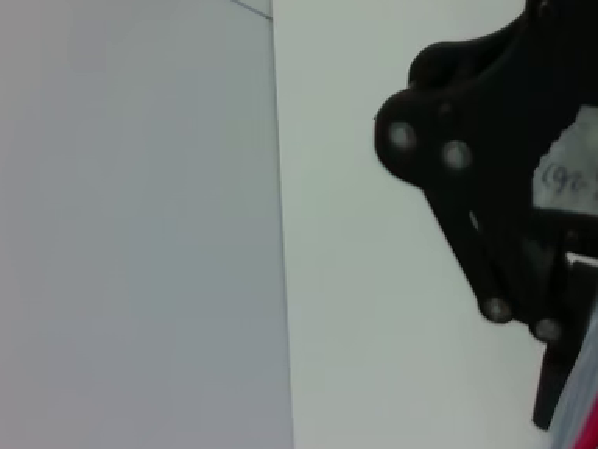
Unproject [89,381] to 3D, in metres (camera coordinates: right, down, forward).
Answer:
(-0.047, 0.035, 0.215)

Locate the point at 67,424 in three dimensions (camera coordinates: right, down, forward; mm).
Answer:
(-51, 44, 209)

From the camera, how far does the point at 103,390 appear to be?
0.22 metres

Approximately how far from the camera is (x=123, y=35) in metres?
0.25

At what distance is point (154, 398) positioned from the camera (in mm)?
225

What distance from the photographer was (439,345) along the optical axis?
0.656ft

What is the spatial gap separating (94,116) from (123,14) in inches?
1.29

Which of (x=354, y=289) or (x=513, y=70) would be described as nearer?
(x=513, y=70)

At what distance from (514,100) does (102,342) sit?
0.18 meters

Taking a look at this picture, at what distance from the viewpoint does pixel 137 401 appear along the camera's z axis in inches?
8.73

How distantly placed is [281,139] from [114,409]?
0.310 ft

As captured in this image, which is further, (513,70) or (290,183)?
(290,183)

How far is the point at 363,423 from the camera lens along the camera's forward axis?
220mm

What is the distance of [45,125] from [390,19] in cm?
8.7

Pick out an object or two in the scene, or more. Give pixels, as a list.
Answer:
- zipper (586,438)

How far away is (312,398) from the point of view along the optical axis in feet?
0.79

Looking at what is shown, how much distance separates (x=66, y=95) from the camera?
0.23 meters

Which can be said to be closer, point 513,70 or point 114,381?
point 513,70
